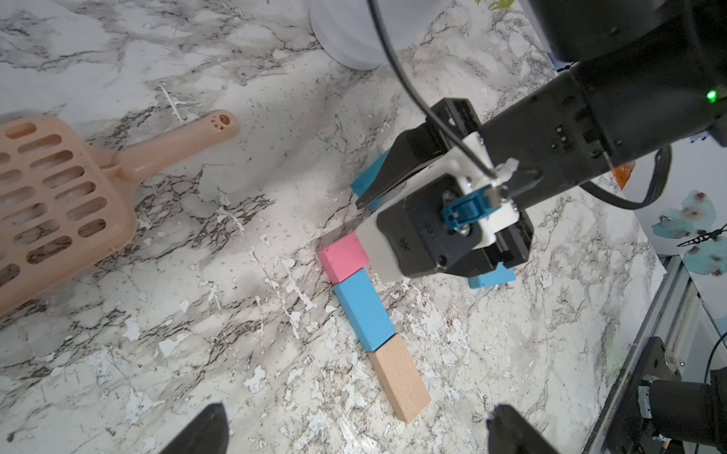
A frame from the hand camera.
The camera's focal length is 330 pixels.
Prompt: Could you figure out which of the surface at (87, 160) and the surface at (651, 361) is farther away?
Response: I think the surface at (651, 361).

Prompt: Could you estimate how far the surface at (270, 371) is from the camera?
Response: I'd say 239 mm.

Prompt: Need the closer of the surface at (128, 3) and the surface at (594, 50) to the camera.
Response: The surface at (594, 50), by the look of it.

Prompt: Need the farther of the surface at (648, 359) and the surface at (178, 27) from the camera.
Response: The surface at (648, 359) is the farther one.

Prompt: Say how far the surface at (270, 371) is from the surface at (128, 3).
Response: Around 288 mm, point to point.

